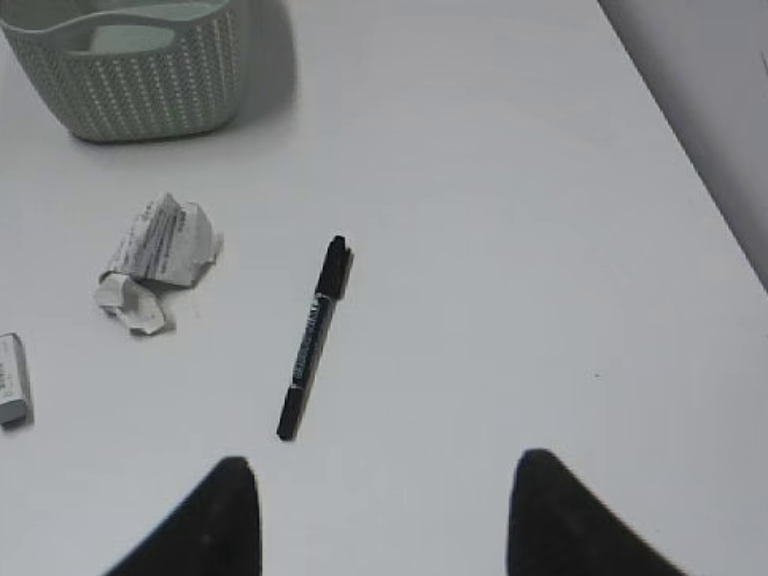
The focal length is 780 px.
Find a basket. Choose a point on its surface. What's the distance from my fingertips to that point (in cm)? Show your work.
Where the fingertips would meet: at (388, 515), depth ≈ 12.1 cm
Basket: at (126, 72), depth ≈ 47.0 cm
Forward = object depth − fingertip depth = 47.0 − 12.1 = 34.9 cm
Right of the fingertips ≈ -16.0 cm
Down from the fingertips ≈ -19.3 cm
Total distance = √(forward² + right² + down²) = √(34.9² + (-16.0)² + (-19.3)²) = 43.0 cm
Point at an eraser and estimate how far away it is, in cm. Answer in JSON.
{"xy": [5, 354], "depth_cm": 40.4}
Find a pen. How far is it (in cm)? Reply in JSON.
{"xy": [331, 285], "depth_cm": 43.3}
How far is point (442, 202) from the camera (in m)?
0.486
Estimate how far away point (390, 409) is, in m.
0.392
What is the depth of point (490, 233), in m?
0.468
